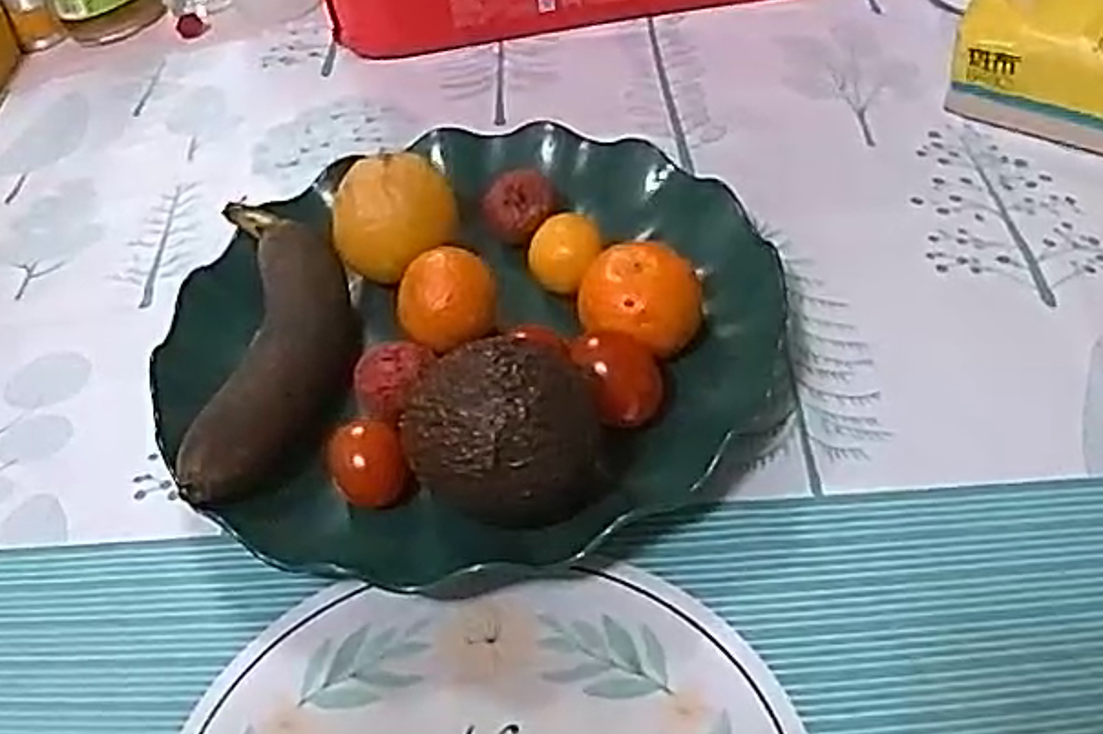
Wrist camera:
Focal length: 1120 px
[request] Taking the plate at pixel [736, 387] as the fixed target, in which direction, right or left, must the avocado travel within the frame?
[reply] right
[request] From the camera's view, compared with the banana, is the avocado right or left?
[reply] right
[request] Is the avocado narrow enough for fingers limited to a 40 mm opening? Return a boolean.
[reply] false
